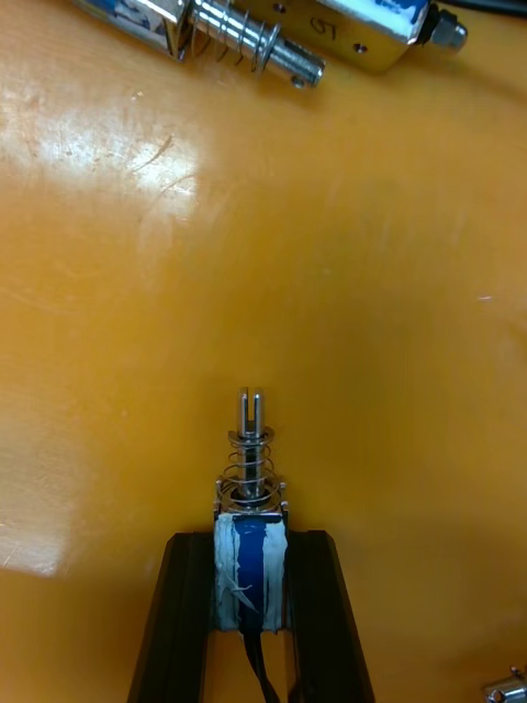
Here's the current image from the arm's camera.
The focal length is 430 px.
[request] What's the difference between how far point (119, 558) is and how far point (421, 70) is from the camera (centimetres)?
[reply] approx. 2.0 centimetres
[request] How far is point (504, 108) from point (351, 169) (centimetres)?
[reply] approx. 3.2 centimetres
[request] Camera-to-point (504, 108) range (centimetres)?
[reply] approx. 8.2 centimetres
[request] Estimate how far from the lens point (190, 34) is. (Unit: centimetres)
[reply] approx. 7.3 centimetres
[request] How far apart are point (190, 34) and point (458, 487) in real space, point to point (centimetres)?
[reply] approx. 10.8 centimetres
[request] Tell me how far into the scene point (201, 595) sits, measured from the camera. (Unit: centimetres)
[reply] approx. 8.1 centimetres
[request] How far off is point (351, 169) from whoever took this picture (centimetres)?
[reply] approx. 8.3 centimetres
